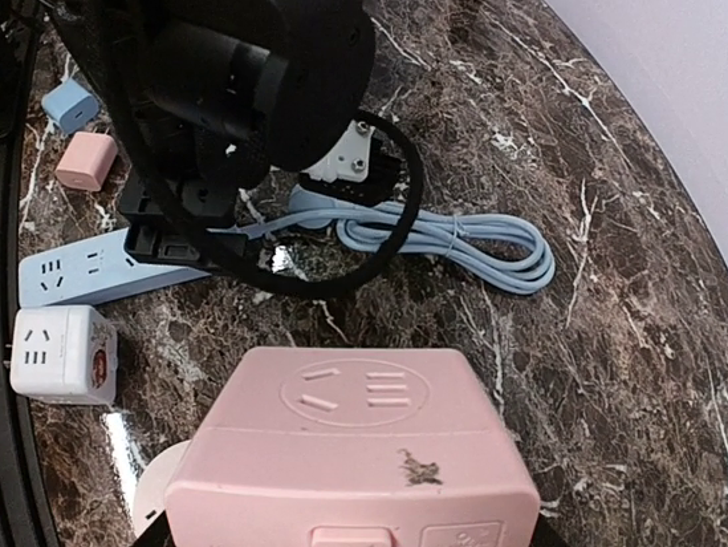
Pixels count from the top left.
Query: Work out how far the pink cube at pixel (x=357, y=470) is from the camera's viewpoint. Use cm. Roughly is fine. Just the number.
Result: 6
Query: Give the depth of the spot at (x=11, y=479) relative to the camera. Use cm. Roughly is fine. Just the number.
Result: 23
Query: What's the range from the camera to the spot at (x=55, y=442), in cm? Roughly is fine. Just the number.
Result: 25
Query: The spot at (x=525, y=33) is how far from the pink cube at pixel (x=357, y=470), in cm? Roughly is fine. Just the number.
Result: 62
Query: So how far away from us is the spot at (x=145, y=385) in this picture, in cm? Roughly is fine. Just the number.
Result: 28
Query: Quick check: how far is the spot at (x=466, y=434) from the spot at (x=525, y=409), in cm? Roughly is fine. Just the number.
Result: 28
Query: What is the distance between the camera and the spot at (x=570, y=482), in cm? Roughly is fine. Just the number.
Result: 31
